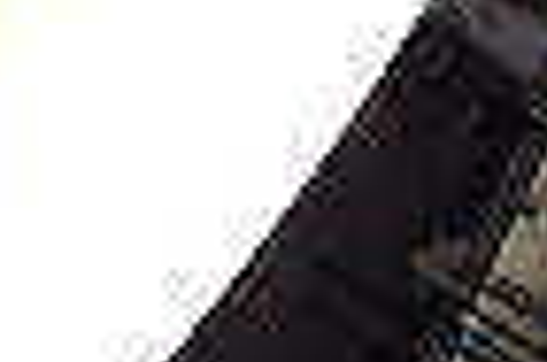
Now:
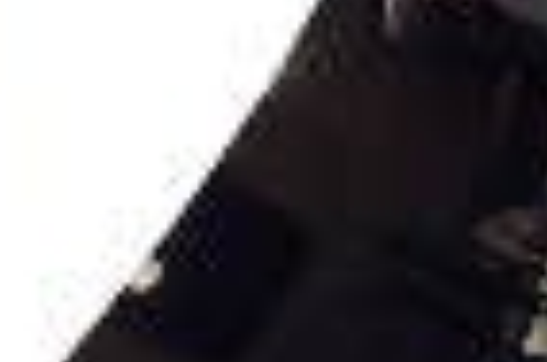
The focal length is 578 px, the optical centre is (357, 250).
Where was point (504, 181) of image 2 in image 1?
[446, 211]
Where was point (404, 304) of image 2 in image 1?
[328, 325]
